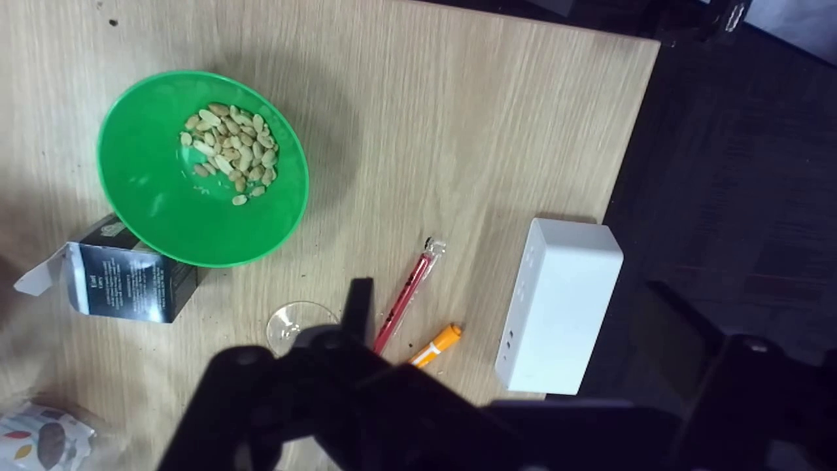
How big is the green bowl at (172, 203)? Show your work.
Physical span ≈ 15.1 cm
Edge pixels: (136, 234), (268, 102)
Apparent span = √((268 − 136)² + (234 − 102)²) = 187 px
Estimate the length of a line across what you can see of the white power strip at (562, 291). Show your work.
Physical span ≈ 18.2 cm
Edge pixels: (537, 391), (581, 223)
Apparent span = √((581 − 537)² + (391 − 223)²) = 174 px
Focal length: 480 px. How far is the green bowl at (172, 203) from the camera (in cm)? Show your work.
Distance from the camera = focal length × physical span / apparent span = 480 × 15.1 / 187 = 38.8 cm
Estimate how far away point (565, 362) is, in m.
0.489
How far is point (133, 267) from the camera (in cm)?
39.8
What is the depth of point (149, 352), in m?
0.518
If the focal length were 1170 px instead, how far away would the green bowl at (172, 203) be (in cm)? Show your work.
Distance from the camera = focal length × physical span / apparent span = 1170 × 15.1 / 187 = 94.5 cm
